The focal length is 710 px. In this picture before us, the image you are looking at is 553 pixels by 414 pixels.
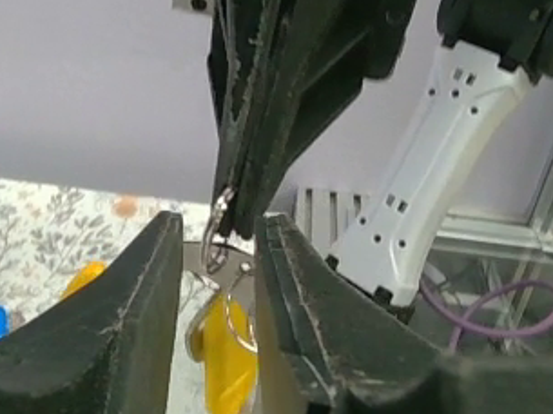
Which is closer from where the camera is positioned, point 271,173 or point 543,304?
point 271,173

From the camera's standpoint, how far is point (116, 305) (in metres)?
0.093

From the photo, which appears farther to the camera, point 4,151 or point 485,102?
point 4,151

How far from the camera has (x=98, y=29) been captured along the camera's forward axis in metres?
0.769

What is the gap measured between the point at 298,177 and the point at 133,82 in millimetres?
233

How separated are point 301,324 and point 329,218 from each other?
75.7 centimetres

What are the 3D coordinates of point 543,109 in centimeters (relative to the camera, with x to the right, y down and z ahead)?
(29.6, -10.9, 79.6)

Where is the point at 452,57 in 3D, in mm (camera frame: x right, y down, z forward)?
(128, -110, 515)

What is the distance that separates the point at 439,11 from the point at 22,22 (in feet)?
1.574

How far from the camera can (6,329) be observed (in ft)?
2.123

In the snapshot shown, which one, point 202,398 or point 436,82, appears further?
point 202,398

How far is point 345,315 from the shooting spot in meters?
0.092

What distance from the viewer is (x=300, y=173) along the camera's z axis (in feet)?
2.873

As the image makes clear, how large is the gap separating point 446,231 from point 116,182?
41.0 cm

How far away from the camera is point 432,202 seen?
0.524 metres

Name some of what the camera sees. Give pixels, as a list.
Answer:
- yellow-tagged key (227, 354)

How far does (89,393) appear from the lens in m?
0.061

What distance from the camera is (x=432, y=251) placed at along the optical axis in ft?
2.775
